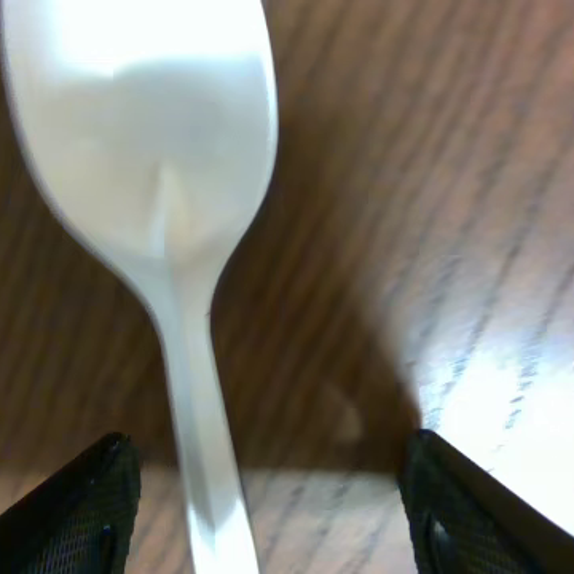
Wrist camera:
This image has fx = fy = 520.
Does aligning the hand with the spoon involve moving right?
nope
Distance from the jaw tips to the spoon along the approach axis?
approx. 1.4cm
